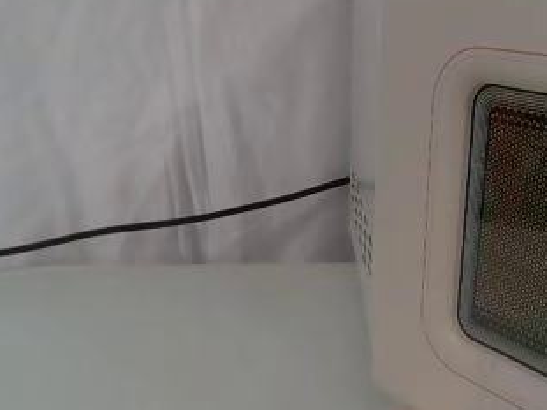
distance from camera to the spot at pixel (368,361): 475 mm
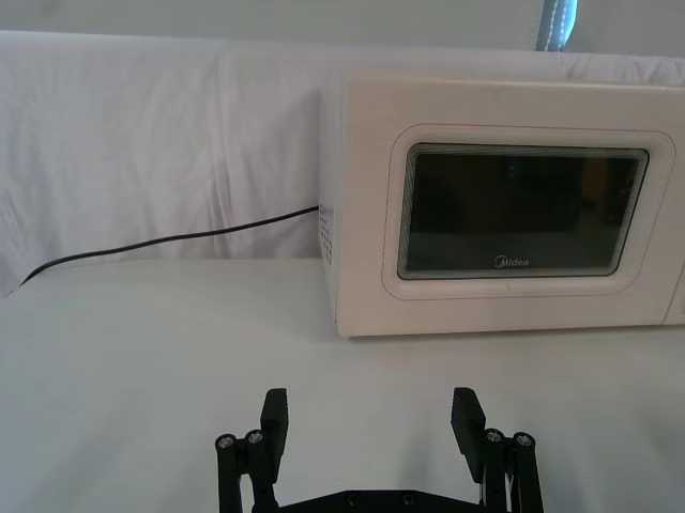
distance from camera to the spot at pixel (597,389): 385 mm
